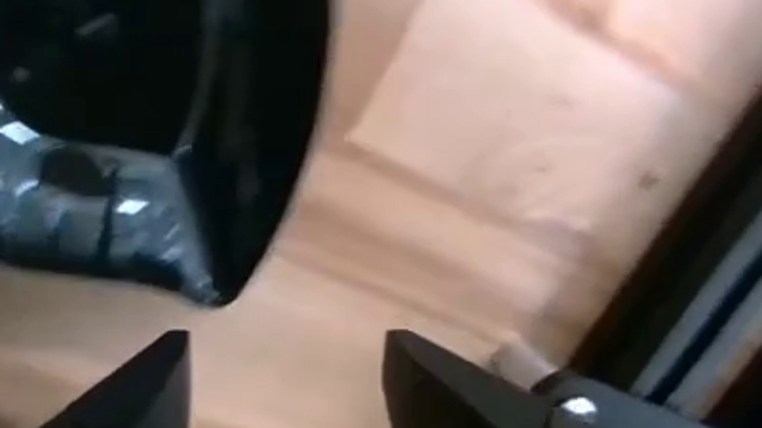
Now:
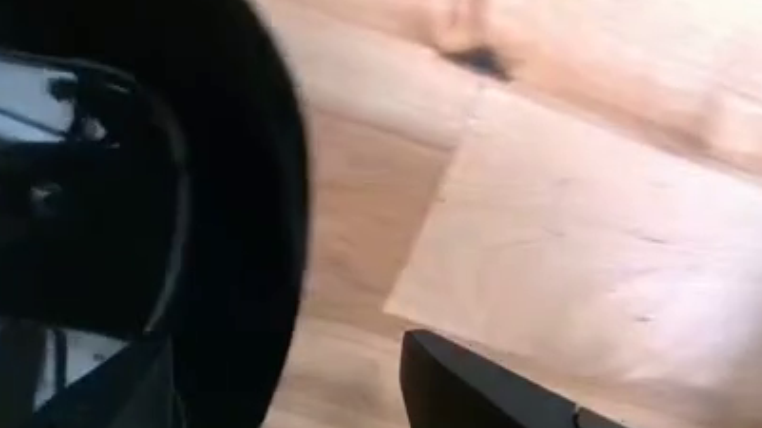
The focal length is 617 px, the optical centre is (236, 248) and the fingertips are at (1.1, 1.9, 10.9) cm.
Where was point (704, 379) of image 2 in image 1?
[580, 224]
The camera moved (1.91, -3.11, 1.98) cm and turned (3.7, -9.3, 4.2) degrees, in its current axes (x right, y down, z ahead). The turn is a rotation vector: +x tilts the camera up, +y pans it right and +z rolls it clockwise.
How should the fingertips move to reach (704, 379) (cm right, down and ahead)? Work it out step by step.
Match in image 1: (580, 224)
Lens distortion: small
Without the rotation = (580, 224) rotated by (-3.7, 9.3, -4.2) degrees = (723, 232)
Disparity in y = 232 - 379 = -147 px
Pixels from centre = 232 - 248 = -16 px
Depth = (focal length * move down - pixels from centre * move ahead) / disparity = (617 * (-3.11) - (-16) * 1.98) / (-147) = (-1918.87 - (-31.68)) / (-147) = -1887.19 / (-147) = 12.8 cm
Right of the camera = (x - centre x) * depth / focal length = (704 - 236) * 12.8 / 617 = 9.7 cm
Down from the camera = (y - centre y) * depth / focal length = (379 - 248) * 12.8 / 617 = 2.7 cm
From the fingertips = (right, down, depth) - fingertips = (9.7, 2.7, 12.8) - (1.1, 1.9, 10.9) = (8.6, 0.8, 1.9) cm
Would closing now pinch that exact spot? no
